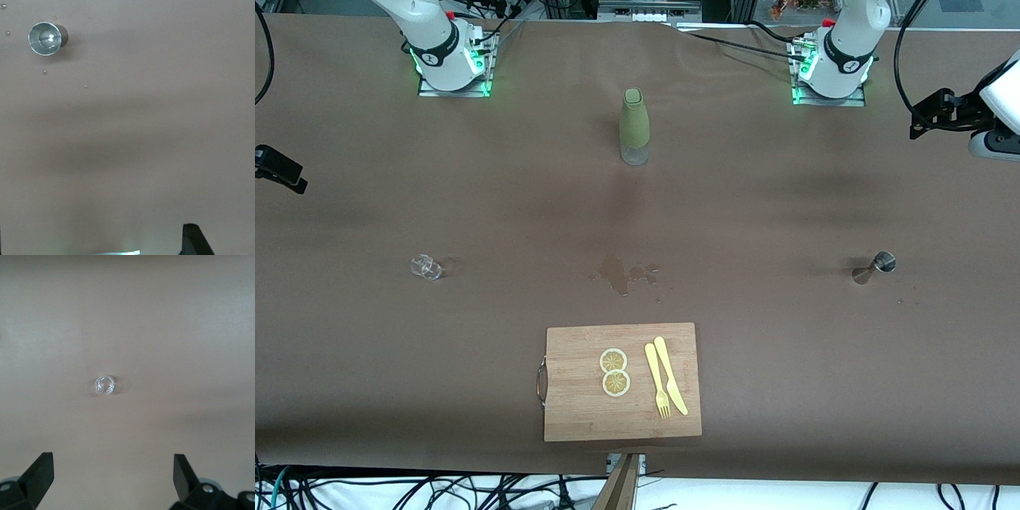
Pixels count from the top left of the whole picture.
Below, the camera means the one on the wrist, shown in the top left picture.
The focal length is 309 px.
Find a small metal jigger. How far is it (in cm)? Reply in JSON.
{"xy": [48, 38], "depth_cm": 44.8}
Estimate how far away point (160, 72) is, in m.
0.580
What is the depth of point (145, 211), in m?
0.661
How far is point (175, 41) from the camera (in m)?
0.565
